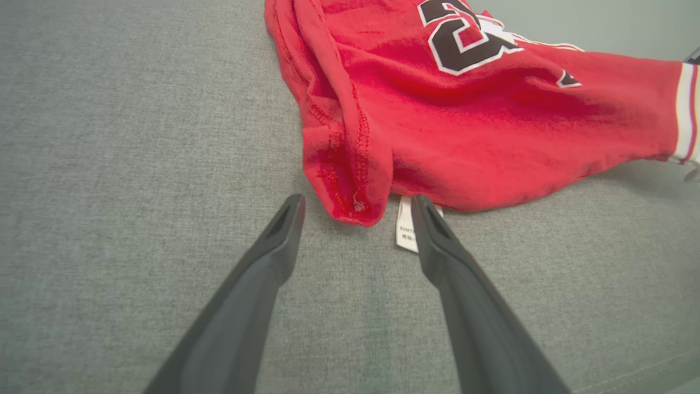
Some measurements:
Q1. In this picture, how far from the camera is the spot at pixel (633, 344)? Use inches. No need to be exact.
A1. 6 inches

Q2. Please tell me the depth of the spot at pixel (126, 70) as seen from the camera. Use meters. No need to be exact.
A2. 0.16 meters

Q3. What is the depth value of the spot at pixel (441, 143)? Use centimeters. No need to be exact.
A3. 18 centimeters

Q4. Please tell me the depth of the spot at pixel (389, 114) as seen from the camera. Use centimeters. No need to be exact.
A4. 19 centimeters

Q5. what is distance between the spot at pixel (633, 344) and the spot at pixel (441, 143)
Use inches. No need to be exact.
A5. 7 inches

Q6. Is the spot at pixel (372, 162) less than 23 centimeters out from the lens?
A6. yes

